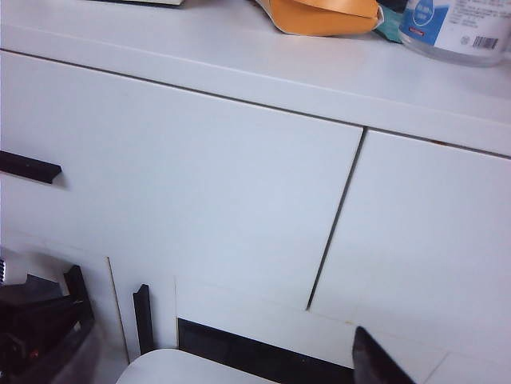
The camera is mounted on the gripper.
- hmm, the drawer handle near (20, 166)... left of my hand or right?
= left
- Still short of the orange bag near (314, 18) after the jaws advance 0.12 m straight ahead? (yes/no)
= Yes
- Please give the horizontal and the vertical move that line up the jaws with the orange bag. In m, please. Round it. Positive means left and up.
= [-0.05, 0.05]
